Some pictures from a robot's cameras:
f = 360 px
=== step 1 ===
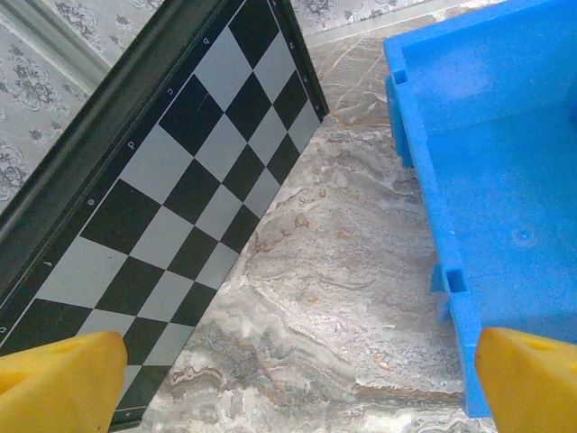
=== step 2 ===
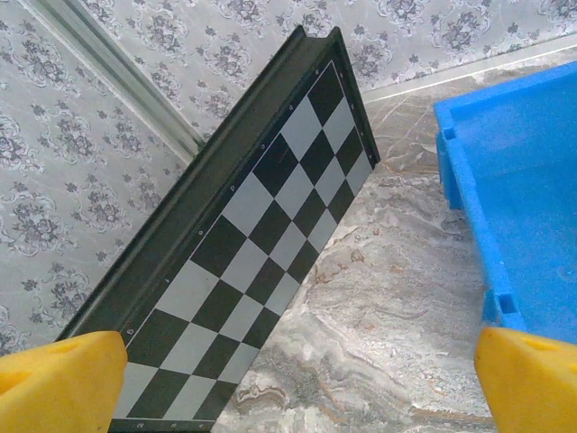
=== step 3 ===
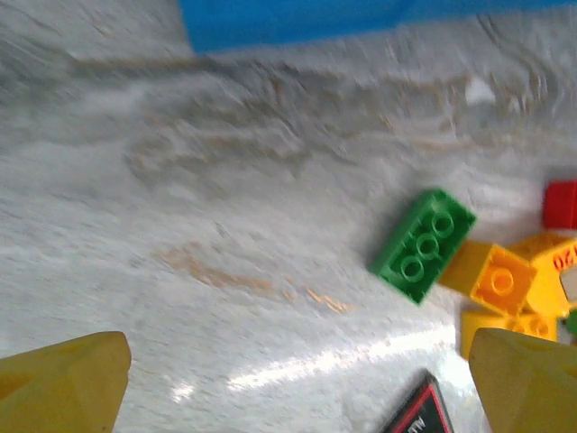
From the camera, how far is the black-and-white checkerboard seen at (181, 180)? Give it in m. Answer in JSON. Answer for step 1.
{"answer_m": 0.247}
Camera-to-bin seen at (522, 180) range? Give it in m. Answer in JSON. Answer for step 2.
{"answer_m": 0.342}
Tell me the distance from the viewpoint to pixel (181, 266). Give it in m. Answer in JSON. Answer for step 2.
{"answer_m": 0.248}
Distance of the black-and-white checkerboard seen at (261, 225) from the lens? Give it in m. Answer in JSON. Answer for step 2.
{"answer_m": 0.300}
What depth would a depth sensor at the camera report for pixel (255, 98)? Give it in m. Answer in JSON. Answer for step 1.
{"answer_m": 0.277}
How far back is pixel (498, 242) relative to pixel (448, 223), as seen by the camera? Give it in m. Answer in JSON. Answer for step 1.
{"answer_m": 0.089}
